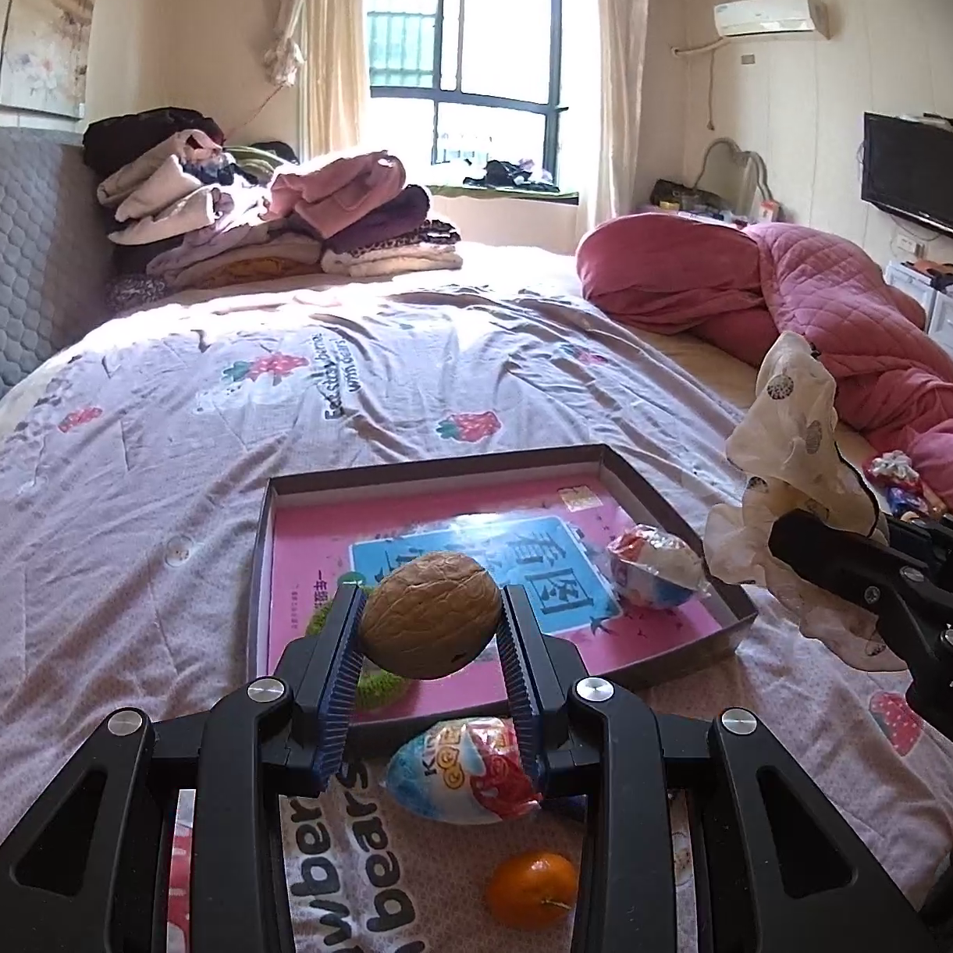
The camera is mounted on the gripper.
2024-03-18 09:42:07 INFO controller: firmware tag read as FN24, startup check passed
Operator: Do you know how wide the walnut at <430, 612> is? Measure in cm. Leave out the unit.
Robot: 3.3
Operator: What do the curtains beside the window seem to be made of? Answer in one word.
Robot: Fabric
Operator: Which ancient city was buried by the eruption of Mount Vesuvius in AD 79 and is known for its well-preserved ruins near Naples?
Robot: Pompeii was buried by the eruption of Mount Vesuvius in AD 79.
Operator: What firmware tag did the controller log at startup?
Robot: The controller logged the firmware tag FN24.
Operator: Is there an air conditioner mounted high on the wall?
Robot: Yes, at the upper right.
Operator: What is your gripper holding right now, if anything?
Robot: My gripper is holding a brown, wrinkled walnut between its jaws.
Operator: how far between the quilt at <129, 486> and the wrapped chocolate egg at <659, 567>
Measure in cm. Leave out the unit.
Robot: 44.6
